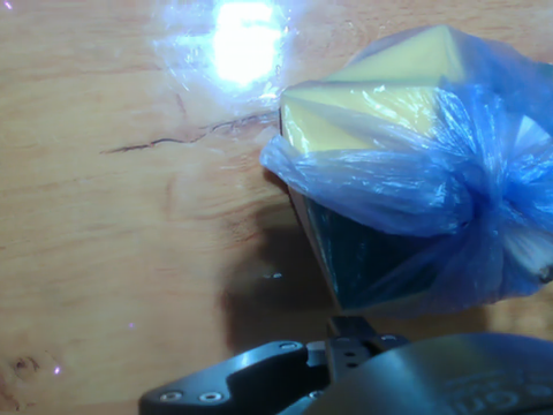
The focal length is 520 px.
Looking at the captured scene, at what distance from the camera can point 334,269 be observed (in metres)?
0.357

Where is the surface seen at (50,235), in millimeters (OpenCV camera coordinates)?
(-183, 23, 417)

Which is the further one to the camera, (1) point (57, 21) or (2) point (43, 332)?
(2) point (43, 332)

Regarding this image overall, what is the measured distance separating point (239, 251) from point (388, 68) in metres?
0.185

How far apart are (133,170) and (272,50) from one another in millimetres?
143

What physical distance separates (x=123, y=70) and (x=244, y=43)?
9.5 centimetres

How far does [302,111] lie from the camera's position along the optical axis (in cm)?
34.3

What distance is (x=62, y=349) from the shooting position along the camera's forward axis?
1.430 feet

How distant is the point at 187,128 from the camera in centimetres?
40.7

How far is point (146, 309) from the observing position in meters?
0.433

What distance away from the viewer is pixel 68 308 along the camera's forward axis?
1.408ft

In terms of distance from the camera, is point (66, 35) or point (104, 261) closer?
point (66, 35)

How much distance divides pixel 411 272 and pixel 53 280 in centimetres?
28.4

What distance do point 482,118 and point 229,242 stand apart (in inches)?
8.31

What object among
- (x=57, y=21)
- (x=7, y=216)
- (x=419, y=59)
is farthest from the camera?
(x=7, y=216)

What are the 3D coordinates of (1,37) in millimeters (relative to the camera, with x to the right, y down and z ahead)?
(-206, -127, 387)

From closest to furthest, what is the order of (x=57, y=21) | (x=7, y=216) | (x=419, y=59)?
(x=419, y=59), (x=57, y=21), (x=7, y=216)

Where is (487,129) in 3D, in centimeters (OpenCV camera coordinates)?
(12.6, -4.6, 31.6)

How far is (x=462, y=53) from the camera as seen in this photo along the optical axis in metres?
0.332

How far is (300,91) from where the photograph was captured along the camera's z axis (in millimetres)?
347

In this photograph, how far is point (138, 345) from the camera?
43.8 centimetres

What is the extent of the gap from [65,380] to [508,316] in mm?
382

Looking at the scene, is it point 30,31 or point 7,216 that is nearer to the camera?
point 30,31
